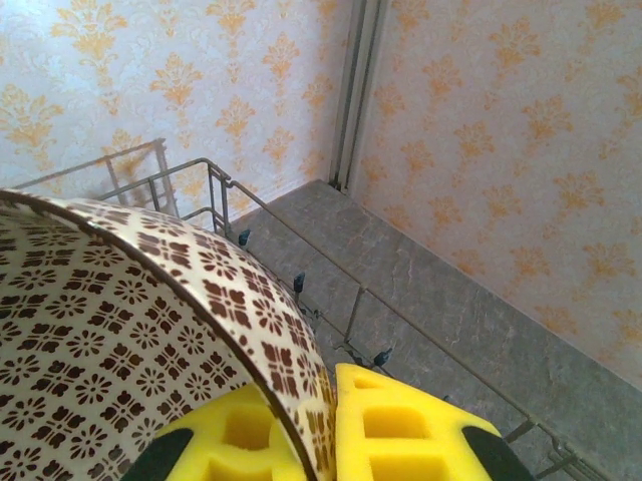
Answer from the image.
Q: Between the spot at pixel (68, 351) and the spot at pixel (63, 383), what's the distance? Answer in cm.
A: 1.1 centimeters
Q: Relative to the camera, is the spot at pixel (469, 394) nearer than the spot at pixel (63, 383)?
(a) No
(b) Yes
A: a
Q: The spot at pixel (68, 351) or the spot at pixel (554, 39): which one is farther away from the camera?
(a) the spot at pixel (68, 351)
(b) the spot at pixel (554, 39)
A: b
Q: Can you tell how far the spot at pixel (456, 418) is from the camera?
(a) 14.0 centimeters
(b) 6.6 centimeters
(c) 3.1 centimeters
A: b
